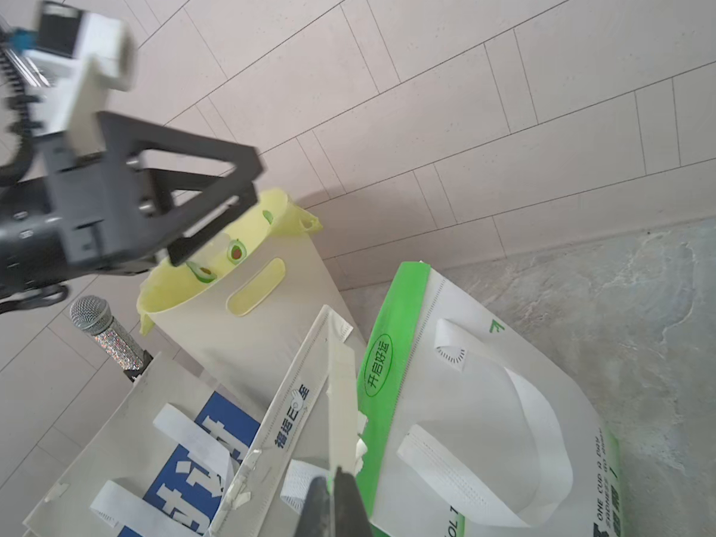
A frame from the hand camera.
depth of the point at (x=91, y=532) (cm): 36
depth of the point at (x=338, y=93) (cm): 64
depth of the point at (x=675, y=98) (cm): 54
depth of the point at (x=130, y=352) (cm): 59
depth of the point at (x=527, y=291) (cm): 64
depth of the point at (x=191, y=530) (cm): 41
